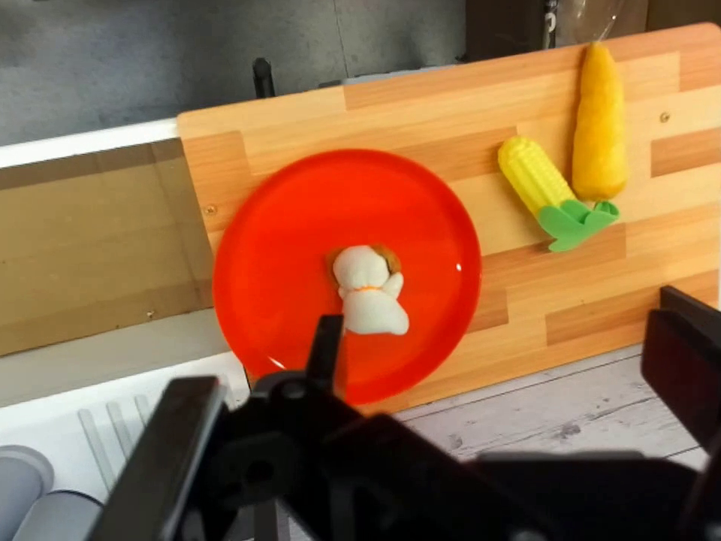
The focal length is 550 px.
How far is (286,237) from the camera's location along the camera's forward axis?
38.0cm

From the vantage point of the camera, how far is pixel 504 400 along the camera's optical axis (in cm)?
40.9

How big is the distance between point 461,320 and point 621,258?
0.14 metres

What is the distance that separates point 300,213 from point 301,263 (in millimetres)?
35

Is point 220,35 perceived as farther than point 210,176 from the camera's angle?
Yes

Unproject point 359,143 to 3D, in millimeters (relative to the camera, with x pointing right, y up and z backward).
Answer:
(0, 86, -372)

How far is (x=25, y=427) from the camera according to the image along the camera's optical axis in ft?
1.34

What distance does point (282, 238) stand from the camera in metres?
0.38

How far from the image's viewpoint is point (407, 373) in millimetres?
410

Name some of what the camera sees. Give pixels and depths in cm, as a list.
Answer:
- doll (371, 296): 35.5 cm
- orange plate (284, 218): 37.6 cm
- yellow carrot-shaped toy (599, 125): 36.1 cm
- yellow corn toy (536, 177): 36.1 cm

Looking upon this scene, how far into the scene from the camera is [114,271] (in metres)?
0.48

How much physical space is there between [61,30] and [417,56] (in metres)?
0.54

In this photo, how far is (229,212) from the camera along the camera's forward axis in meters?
0.38

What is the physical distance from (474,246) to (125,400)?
274 mm

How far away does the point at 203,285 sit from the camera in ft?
1.65

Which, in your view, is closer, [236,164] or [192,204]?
[236,164]

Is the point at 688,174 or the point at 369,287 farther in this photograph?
the point at 688,174

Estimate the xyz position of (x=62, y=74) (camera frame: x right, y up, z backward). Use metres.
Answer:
(-0.444, 0.294, -0.868)
